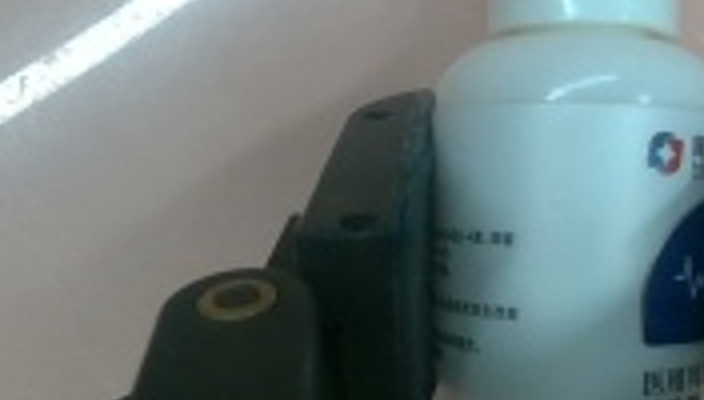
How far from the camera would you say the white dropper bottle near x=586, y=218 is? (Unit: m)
It's about 0.081 m away.

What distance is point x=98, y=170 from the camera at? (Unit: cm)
Estimated at 11.6 cm.

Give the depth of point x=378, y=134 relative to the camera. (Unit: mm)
92 mm, roughly.

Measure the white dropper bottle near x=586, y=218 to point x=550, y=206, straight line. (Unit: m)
My estimate is 0.004 m.

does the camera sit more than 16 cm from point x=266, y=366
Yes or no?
no

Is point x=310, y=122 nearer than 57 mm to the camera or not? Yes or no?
no

